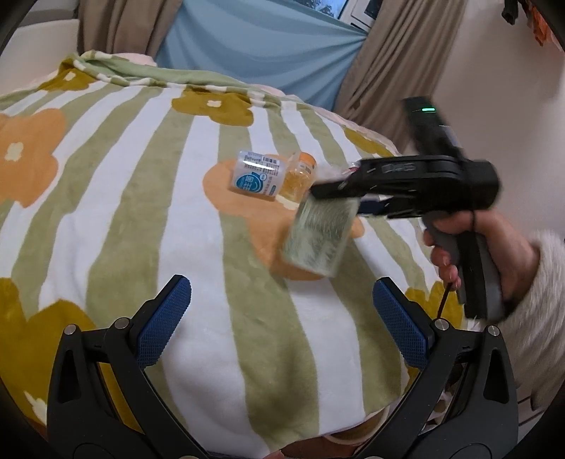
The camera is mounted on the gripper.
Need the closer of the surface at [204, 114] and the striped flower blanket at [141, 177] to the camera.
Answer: the striped flower blanket at [141, 177]
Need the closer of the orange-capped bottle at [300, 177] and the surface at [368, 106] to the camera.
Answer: the orange-capped bottle at [300, 177]
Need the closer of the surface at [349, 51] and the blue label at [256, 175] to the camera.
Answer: the blue label at [256, 175]
